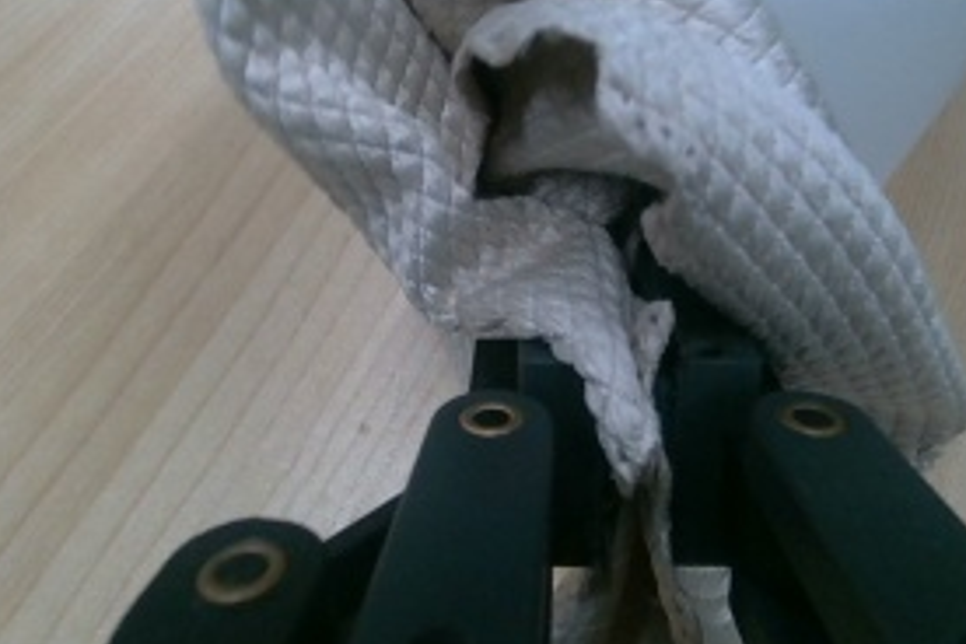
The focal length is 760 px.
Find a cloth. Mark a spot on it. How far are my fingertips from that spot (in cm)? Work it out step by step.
Where the fingertips would meet: pixel (597, 299), depth: about 11.2 cm
Cloth: pixel (495, 36), depth: about 8.2 cm
Forward = object depth - fingertip depth = 8.2 - 11.2 = -3.0 cm
Right of the fingertips: about -1.4 cm
Down from the fingertips: about -3.0 cm
Straight-line distance = sqrt(forward^2 + right^2 + down^2) = sqrt((-3.0)^2 + (-1.4)^2 + (-3.0)^2) = 4.5 cm
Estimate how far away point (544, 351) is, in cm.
8.4
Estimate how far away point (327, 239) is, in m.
0.190
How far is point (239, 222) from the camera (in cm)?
19.2
